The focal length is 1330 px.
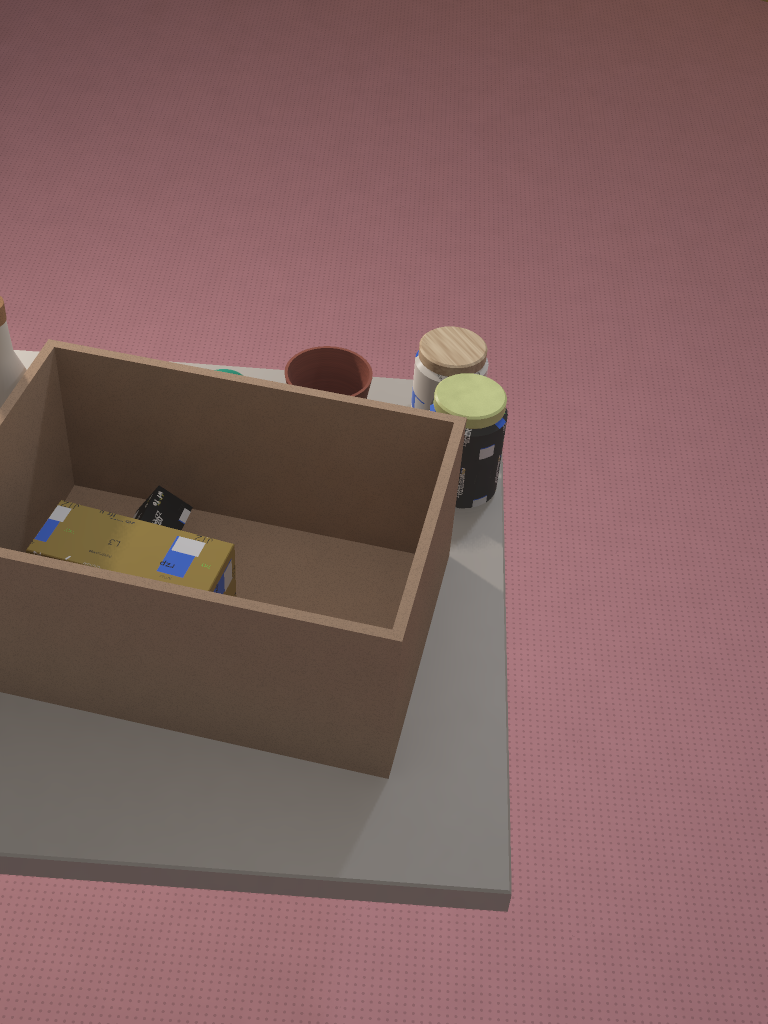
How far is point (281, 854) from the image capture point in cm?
101.3

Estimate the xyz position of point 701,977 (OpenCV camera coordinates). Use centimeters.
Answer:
(43.1, 63.1, 179.8)

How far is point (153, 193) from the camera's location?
316.1cm

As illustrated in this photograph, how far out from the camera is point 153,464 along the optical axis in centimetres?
124.6

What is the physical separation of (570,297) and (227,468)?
6.093 ft

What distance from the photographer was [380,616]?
118.9cm

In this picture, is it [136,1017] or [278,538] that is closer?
[278,538]

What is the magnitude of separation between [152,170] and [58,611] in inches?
95.29

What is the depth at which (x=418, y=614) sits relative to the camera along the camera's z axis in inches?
41.02

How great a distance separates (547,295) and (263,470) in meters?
1.844

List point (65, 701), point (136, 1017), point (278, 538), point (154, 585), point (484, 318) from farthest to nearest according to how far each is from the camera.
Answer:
point (484, 318), point (136, 1017), point (278, 538), point (65, 701), point (154, 585)

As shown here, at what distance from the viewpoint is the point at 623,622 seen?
225.5 cm

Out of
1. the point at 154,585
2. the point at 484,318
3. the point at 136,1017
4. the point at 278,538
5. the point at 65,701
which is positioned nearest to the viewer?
the point at 154,585

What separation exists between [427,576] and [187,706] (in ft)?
0.718

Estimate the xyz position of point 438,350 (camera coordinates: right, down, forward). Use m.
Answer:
(0.054, -0.161, 1.324)

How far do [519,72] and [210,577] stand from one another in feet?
9.829

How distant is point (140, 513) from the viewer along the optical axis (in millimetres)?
1205

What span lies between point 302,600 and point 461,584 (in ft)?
0.488

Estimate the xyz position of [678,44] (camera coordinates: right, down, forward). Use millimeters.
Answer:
(870, -1382, 3919)

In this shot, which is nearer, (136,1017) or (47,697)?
(47,697)

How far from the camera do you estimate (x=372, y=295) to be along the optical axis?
2908mm

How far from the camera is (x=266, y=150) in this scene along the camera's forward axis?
333.8cm

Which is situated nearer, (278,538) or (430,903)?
(430,903)
